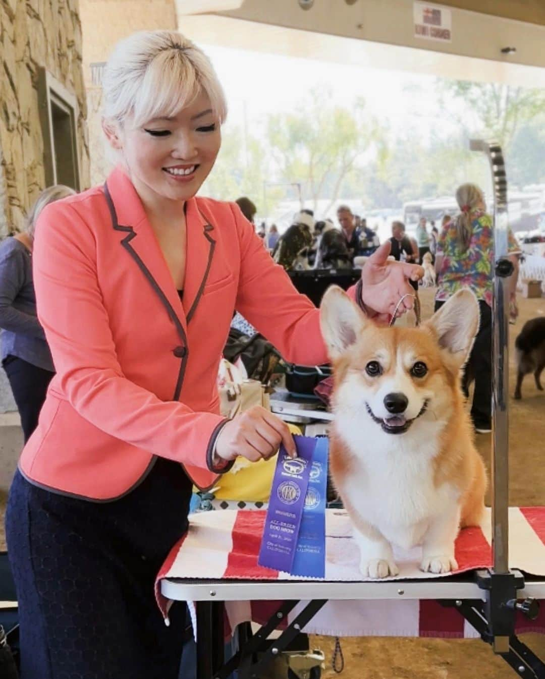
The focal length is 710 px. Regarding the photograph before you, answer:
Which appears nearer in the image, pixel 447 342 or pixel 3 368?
pixel 447 342

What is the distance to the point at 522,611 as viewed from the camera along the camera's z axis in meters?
1.23

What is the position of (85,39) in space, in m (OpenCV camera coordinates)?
(-1.91, -3.06, 7.25)

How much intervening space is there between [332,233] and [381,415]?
5.55 meters

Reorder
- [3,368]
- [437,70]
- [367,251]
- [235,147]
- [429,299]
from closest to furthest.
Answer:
1. [429,299]
2. [3,368]
3. [367,251]
4. [437,70]
5. [235,147]

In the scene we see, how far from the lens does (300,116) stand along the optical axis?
19.8 metres

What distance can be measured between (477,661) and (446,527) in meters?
1.44

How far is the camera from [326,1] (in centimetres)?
1005

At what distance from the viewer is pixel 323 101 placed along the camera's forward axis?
749 inches

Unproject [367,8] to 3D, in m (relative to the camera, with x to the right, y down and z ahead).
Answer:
(1.41, -4.91, 10.57)

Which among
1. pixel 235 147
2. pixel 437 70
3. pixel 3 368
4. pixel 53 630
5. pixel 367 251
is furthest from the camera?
pixel 235 147

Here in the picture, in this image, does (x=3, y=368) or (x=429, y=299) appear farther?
(x=3, y=368)

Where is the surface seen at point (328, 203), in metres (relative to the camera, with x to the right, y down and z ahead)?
(1.56, -3.76, 19.69)

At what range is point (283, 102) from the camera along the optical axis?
18.1 m

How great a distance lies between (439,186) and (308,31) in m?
8.82

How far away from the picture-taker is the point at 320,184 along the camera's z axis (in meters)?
20.1

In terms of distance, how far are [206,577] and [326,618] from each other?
0.35 metres

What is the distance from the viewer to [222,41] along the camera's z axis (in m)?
10.0

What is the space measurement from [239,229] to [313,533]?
0.61 m

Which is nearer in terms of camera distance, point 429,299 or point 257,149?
point 429,299

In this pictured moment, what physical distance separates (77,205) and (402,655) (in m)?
1.98

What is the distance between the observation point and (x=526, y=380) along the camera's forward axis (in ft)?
21.4

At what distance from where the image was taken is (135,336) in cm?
119
